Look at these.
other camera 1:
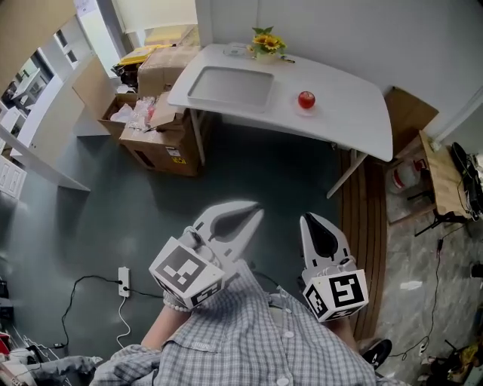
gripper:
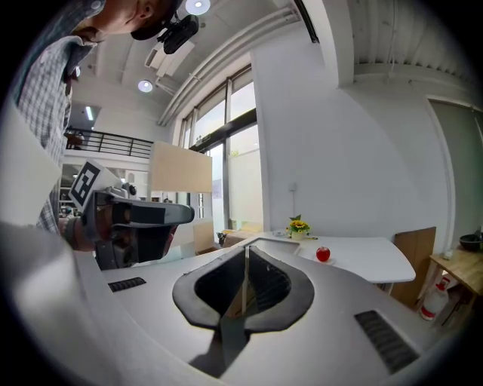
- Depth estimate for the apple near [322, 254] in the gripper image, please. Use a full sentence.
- The depth of the apple near [322, 254] in the gripper image is 49cm.
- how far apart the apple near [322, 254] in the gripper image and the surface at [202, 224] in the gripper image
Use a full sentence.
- The segment joining the apple near [322, 254] in the gripper image and the surface at [202, 224] in the gripper image has a length of 162cm.
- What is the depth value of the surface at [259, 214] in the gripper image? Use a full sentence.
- The distance from the camera to the surface at [259, 214] in the gripper image is 174cm.
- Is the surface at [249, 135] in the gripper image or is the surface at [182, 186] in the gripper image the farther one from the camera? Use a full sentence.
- From the camera's viewpoint, the farther of the surface at [249, 135] in the gripper image and the surface at [182, 186] in the gripper image is the surface at [249, 135] in the gripper image.
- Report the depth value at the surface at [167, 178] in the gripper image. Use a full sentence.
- Along the camera's viewing axis, the surface at [167, 178] in the gripper image is 128cm out.
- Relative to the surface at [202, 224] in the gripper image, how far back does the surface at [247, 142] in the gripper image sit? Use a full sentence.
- The surface at [247, 142] in the gripper image sits deeper in the scene than the surface at [202, 224] in the gripper image, by 29cm.
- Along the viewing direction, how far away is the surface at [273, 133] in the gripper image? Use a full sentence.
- The surface at [273, 133] in the gripper image has a depth from the camera of 133cm.
